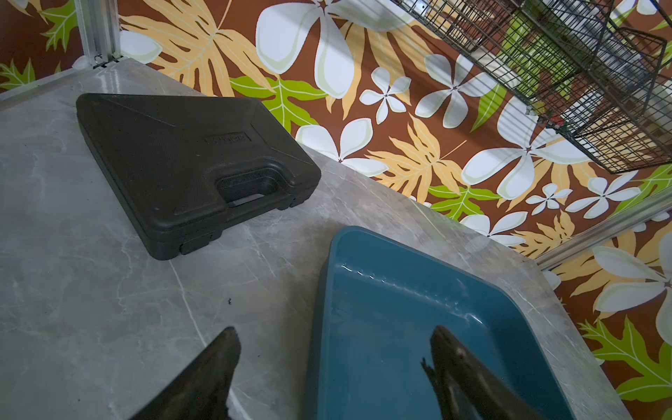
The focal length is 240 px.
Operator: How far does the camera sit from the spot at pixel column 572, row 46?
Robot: 0.378 m
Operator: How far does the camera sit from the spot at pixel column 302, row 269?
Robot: 0.321 m
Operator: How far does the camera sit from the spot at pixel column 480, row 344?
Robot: 0.387 m
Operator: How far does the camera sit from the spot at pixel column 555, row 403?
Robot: 0.308 m
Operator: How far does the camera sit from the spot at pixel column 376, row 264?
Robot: 0.348 m
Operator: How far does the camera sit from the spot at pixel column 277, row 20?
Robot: 0.394 m
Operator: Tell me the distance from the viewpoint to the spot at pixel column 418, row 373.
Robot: 0.300 m
